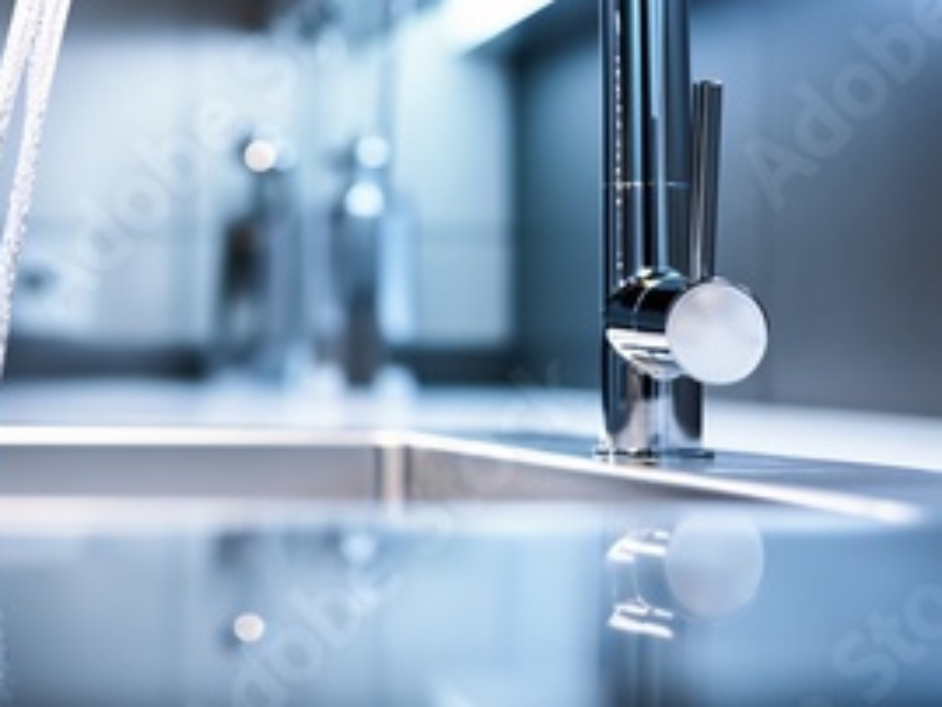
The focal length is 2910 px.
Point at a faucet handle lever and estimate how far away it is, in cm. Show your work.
Pixel: (698, 295)
Edges: (681, 376), (709, 82)
Apparent size = sqrt((709 - 681)^2 + (376 - 82)^2) = 295 px
True size: about 9.3 cm
Distance = focal length * true size / apparent size = 2910 * 9.3 / 295 = 91.7 cm
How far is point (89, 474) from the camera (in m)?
1.368
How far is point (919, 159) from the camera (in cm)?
139.8
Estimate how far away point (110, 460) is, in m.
1.361
